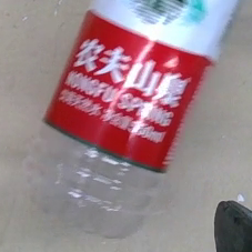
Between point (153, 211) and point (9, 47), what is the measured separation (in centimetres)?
13.9

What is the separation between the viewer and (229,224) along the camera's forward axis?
13.5 cm

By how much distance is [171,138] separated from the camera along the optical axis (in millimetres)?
208

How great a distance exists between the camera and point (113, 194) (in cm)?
20.5

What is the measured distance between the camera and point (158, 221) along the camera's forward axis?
316 millimetres

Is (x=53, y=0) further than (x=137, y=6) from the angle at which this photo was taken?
Yes

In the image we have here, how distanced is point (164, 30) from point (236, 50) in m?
0.16

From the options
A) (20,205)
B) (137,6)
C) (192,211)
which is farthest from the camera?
(192,211)

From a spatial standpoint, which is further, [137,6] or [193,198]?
[193,198]

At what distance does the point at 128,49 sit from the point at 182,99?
1.25 inches

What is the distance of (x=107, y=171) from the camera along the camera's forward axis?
20.2 cm

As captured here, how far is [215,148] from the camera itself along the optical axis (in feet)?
1.09

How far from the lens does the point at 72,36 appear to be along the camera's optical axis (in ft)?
0.99

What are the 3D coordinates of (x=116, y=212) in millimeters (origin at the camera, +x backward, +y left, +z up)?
(-209, 4, -38)

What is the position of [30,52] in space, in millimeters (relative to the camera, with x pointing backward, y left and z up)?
(-290, 59, 45)

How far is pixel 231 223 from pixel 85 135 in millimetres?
84

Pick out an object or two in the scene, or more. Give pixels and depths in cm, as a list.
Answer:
- bottle (149, 75): 19.5 cm

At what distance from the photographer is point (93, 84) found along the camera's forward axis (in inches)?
7.81
